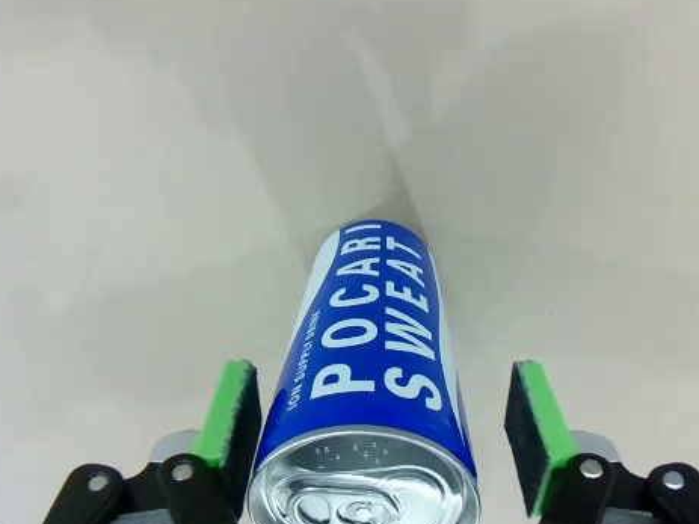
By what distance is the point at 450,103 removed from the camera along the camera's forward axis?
0.204m

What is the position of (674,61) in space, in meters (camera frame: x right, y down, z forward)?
(0.135, -0.085, 0.190)

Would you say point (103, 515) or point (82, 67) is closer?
point (103, 515)

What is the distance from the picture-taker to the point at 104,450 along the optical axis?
29.0 centimetres

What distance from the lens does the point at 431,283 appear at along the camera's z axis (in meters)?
0.182

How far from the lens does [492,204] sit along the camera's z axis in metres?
0.220

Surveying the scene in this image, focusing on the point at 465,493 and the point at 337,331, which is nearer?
the point at 465,493

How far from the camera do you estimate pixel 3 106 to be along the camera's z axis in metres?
0.212

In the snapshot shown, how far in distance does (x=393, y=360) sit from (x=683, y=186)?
174mm

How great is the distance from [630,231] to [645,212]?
0.037 ft

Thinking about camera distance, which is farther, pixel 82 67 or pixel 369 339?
pixel 82 67

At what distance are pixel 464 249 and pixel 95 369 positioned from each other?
0.198 meters

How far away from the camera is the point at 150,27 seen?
7.79 inches

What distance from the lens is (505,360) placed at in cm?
25.0

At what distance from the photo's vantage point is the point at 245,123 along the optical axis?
212 mm

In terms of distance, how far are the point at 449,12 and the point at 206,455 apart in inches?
6.83

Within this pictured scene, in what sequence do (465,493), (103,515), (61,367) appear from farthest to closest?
(61,367), (465,493), (103,515)

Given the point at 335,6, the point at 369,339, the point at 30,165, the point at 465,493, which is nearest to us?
the point at 465,493

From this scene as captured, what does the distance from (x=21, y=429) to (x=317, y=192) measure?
0.807 feet

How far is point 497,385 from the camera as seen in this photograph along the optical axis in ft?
0.839

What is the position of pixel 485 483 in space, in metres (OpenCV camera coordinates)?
(0.075, 0.126, 0.285)

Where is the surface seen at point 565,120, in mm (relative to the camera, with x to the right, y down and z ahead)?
(87, -58, 204)

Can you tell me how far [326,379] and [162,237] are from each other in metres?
0.144
